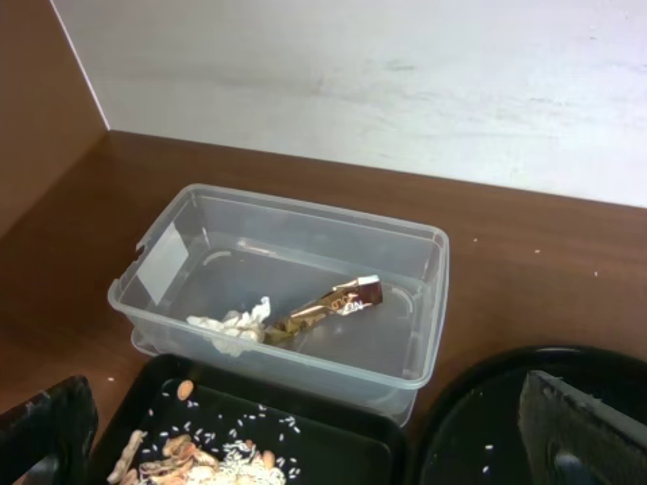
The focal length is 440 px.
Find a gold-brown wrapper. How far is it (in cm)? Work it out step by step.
Location: (353, 295)
Opposite edges: (265, 330), (381, 285)
Size in the image = sqrt((381 - 265)^2 + (330 - 285)^2) = 124 px
Actual size: about 14.1 cm
Depth = focal length * actual size / size in the image = 440 * 14.1 / 124 = 50.0 cm
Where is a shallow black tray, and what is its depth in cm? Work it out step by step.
Location: (351, 442)
Opposite edges: (112, 420), (387, 420)
Size in the image = 387 - 112 = 275 px
Actual size: about 26.3 cm
Depth = focal length * actual size / size in the image = 440 * 26.3 / 275 = 42.1 cm
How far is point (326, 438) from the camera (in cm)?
42.5
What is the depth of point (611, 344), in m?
0.483
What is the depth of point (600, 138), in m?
0.565
